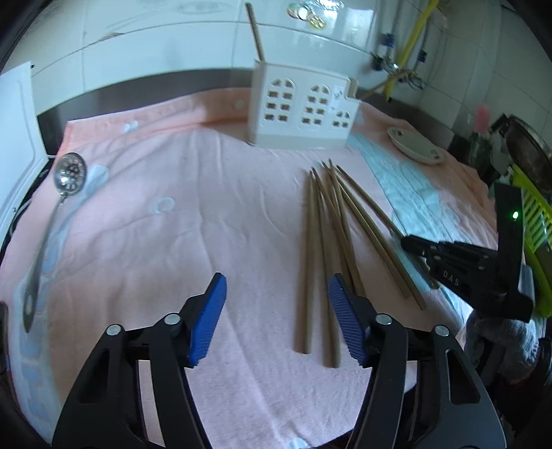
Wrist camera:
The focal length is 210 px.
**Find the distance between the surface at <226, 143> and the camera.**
Its depth is about 0.327 metres.

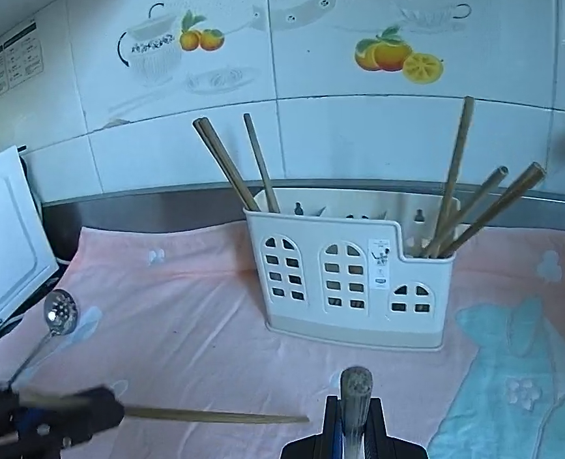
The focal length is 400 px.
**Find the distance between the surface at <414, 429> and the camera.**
Its depth is about 0.286 metres.

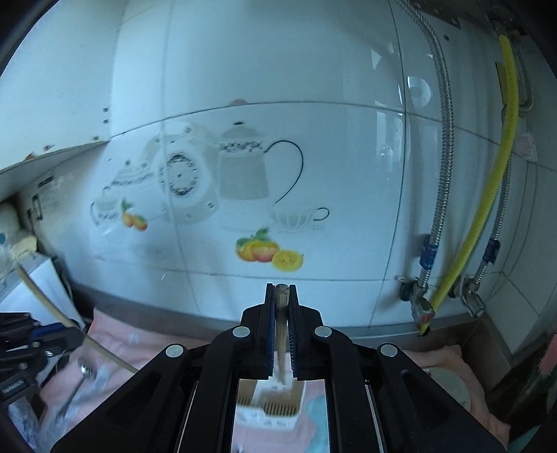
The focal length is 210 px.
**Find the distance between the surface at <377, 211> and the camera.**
Its depth is about 0.265 metres.

